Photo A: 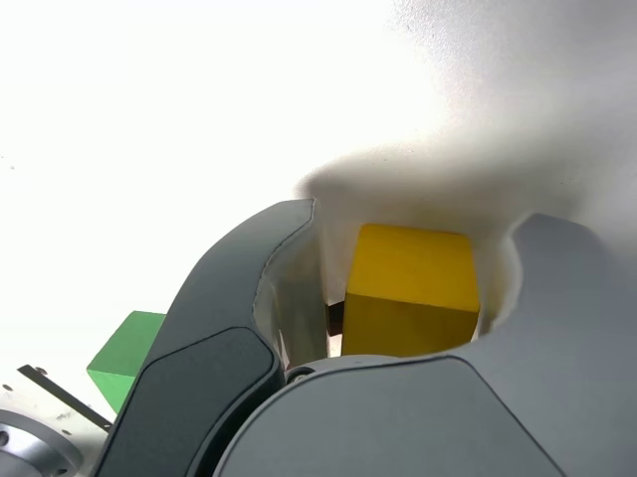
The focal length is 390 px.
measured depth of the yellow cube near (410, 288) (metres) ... 0.119
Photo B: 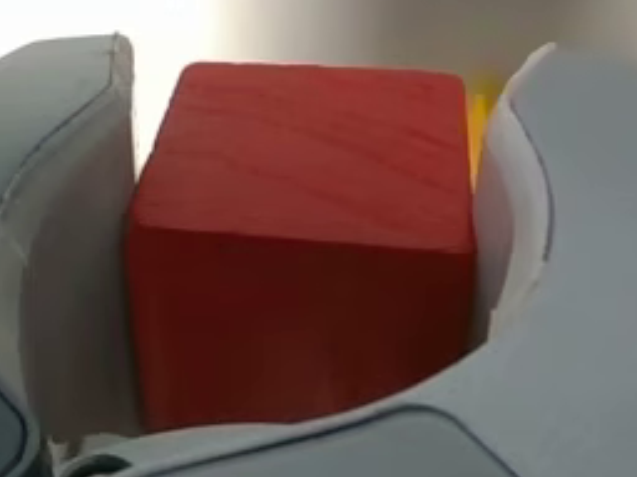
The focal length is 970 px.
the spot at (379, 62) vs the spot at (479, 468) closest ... spot at (479, 468)
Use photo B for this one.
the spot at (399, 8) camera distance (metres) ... 0.230
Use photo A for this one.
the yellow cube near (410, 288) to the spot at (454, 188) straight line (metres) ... 0.040
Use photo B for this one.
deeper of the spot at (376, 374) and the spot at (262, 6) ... spot at (262, 6)
